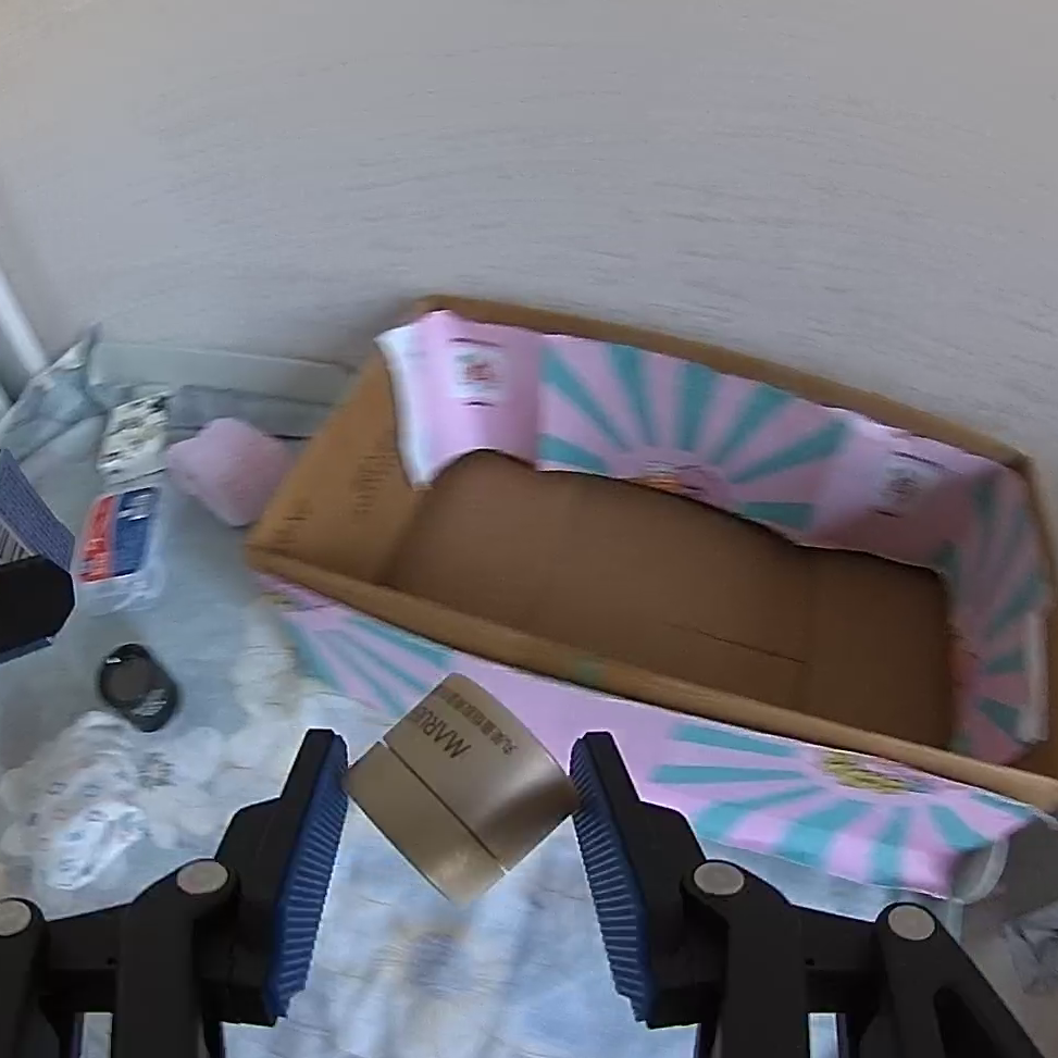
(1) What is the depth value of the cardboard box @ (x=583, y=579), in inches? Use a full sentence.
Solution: From the viewpoint of this photo, the cardboard box @ (x=583, y=579) is 12.8 inches away.
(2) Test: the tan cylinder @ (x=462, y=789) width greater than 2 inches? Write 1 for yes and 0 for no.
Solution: 0
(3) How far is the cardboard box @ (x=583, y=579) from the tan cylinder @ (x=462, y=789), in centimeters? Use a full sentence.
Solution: The segment joining the cardboard box @ (x=583, y=579) and the tan cylinder @ (x=462, y=789) has a length of 23.2 centimeters.
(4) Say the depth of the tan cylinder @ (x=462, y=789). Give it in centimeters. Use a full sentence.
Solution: Relative to the camera, the tan cylinder @ (x=462, y=789) sits at a depth of 10.4 centimeters.
